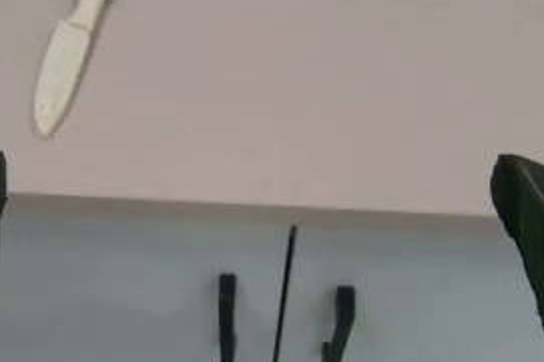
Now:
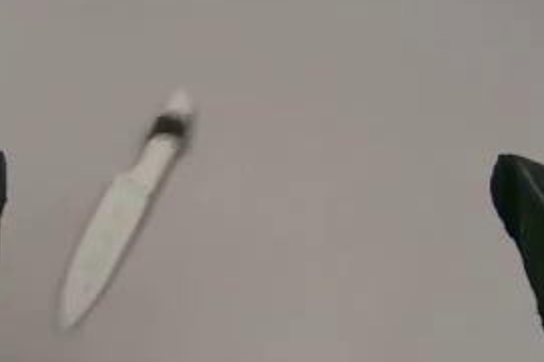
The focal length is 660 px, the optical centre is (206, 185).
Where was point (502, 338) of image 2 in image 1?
[398, 82]
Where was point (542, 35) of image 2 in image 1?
out of view
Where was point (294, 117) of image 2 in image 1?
out of view
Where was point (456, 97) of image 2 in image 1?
out of view
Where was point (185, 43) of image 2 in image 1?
out of view
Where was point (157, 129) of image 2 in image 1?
out of view
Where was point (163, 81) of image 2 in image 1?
out of view
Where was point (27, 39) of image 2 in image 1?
out of view
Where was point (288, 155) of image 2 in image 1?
out of view
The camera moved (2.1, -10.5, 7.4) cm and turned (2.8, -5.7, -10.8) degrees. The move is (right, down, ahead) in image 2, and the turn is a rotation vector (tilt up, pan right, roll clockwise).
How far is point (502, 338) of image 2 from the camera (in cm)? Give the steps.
In image 1: (398, 82)
Lens distortion: small
With the camera's turn undone = (398, 82) rotated by (-2.8, 5.7, 10.8) degrees = (484, 157)
Parallax in y = 157 − 338 = -181 px
Pixels from centre = 157 − 185 = -28 px
Depth = (focal length × move down − pixels from centre × move ahead) / parallax = (660 × (-10.5) − (-28) × 7.4) / (-181) = (-6930 − (-207.2)) / (-181) = -6722.8 / (-181) = 37.1 cm
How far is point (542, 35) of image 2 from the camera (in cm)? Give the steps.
In image 1: out of view, so can't triangulate
Depth by eye ≈ 57.3 cm
